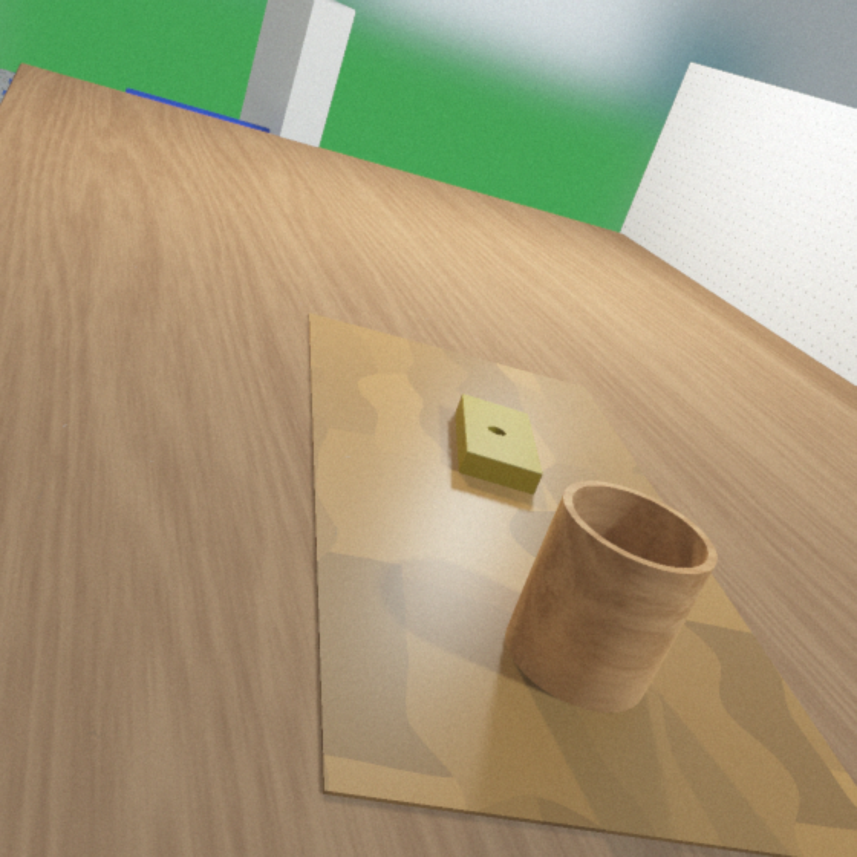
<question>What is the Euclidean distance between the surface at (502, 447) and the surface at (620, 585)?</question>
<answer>22.3 cm</answer>
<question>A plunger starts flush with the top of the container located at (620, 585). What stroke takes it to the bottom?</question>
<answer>7.4 cm</answer>
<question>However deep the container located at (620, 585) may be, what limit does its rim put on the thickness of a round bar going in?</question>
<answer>6.3 cm</answer>
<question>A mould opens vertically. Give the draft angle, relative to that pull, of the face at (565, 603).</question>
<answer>1°</answer>
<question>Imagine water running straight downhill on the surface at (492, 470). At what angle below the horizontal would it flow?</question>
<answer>90°</answer>
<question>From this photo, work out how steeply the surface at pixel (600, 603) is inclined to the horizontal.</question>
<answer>89°</answer>
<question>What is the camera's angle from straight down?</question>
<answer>67°</answer>
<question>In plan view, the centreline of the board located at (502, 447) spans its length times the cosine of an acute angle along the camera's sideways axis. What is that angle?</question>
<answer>90°</answer>
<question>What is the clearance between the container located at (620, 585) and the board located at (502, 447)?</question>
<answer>12.7 cm</answer>
